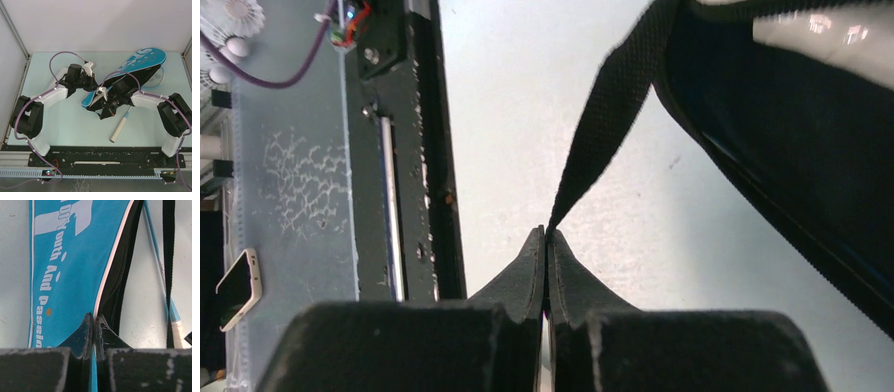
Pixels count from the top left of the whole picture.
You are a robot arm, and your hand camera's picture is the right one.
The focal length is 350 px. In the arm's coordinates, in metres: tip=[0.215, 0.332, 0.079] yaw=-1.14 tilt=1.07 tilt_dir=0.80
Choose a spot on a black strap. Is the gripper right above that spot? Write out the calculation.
Black strap: at (609, 107)
Spot straight below the gripper: (612, 231)
Error right in the picture ≈ 0.036 m
Error up in the picture ≈ 0.045 m
Picture right, in the arm's axes = (cos(yaw), sin(yaw)) = (cos(-1.14), sin(-1.14)) = (0.418, -0.909)
Picture up, in the arm's axes = (-sin(yaw), cos(yaw)) = (0.909, 0.418)
Move = error right × picture right + error up × picture up = 0.036 × (0.418, -0.909) + 0.045 × (0.909, 0.418) = (0.056, -0.014) m
Goal = tip + move = (0.215, 0.332) + (0.056, -0.014) = (0.271, 0.318) m
Length of the move = √(0.056² + (-0.014)²) = 0.058 m
Lined up (within 0.02 m)? 0.058 ≥ 0.02, so no
